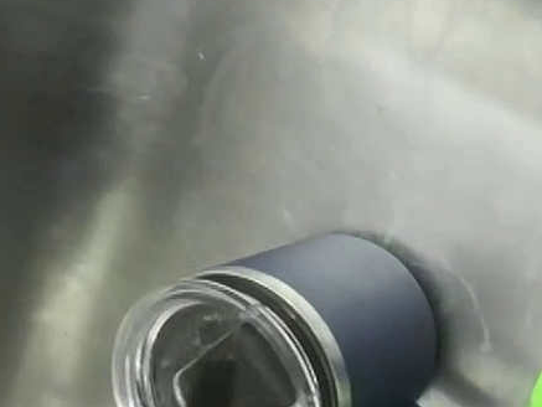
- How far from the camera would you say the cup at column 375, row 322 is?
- Roughly 33.3 centimetres
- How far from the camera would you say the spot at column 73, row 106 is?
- Roughly 45.2 centimetres
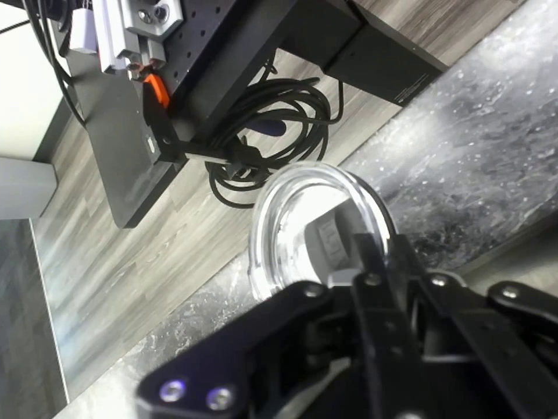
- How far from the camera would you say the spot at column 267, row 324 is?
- Roughly 10.5 centimetres
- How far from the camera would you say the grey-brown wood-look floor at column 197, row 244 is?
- Roughly 171.4 centimetres
